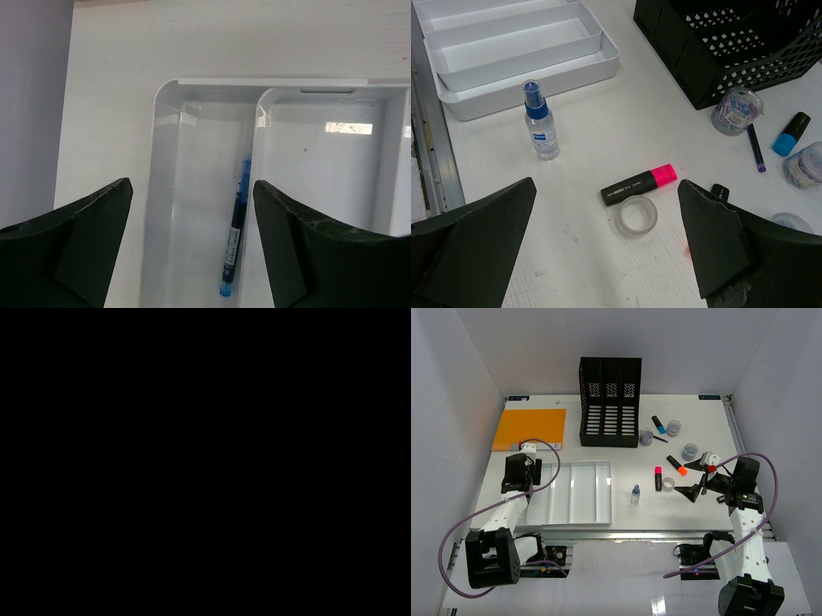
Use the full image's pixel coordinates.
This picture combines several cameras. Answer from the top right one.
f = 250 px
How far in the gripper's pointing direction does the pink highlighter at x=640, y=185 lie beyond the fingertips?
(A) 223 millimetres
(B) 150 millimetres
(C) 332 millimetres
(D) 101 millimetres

(D) 101 millimetres

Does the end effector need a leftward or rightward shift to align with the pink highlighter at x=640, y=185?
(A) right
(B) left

(A) right

